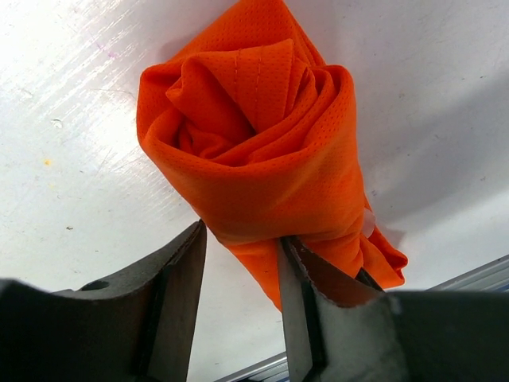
* **measured fingertip distance to the fabric at pixel 246,118 (m):** 0.06
